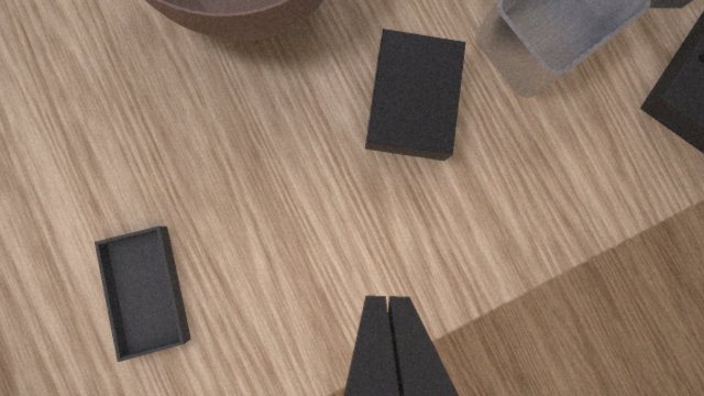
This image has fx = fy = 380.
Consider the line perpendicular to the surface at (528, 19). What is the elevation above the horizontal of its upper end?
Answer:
90 degrees
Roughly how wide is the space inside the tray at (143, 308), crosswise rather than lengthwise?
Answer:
4.2 centimeters
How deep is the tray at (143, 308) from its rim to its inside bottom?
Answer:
1.2 centimeters
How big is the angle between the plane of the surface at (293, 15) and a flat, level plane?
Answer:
82 degrees
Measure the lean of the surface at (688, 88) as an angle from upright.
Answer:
90 degrees
